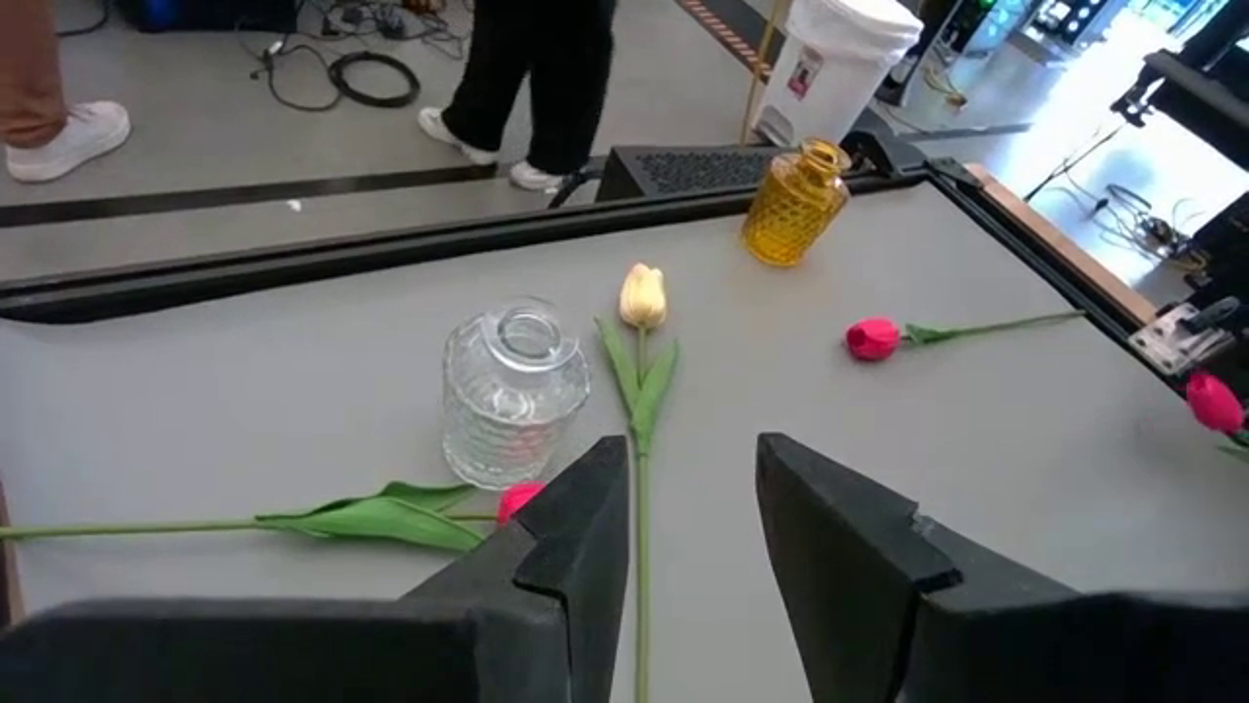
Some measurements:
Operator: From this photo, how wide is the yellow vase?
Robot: 6.6 centimetres.
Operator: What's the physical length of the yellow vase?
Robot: 11.1 centimetres.
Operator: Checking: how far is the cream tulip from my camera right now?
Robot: 44.2 centimetres.
